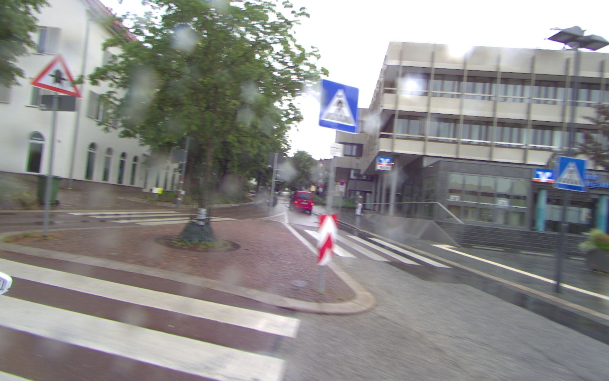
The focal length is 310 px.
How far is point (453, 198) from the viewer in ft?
67.9

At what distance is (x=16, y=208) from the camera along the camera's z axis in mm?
9811

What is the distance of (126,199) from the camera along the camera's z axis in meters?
17.6

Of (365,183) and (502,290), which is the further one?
(365,183)

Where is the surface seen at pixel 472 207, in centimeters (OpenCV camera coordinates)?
(1091, 53, 2055)

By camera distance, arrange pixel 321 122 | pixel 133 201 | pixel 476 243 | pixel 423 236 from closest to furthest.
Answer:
1. pixel 321 122
2. pixel 476 243
3. pixel 423 236
4. pixel 133 201

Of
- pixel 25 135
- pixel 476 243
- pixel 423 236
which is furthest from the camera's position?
pixel 25 135

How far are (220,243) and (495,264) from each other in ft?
29.3

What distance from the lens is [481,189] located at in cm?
2054

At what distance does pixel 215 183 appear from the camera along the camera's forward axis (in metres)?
7.54

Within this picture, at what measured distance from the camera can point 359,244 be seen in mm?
11957

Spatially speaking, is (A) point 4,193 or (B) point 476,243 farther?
(B) point 476,243

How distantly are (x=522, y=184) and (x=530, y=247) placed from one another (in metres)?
8.18

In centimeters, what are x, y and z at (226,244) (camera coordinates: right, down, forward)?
(-200, 111, 796)

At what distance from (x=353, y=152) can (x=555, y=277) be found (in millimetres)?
43272

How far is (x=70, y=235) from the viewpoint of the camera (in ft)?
22.1

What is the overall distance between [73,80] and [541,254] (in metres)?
17.0

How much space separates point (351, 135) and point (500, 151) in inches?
946

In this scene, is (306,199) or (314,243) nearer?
(314,243)

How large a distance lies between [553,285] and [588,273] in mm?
4314

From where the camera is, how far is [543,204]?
20.5 m

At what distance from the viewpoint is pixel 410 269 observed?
8268 millimetres

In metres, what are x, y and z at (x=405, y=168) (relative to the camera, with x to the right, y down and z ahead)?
(10.19, -3.04, 31.91)
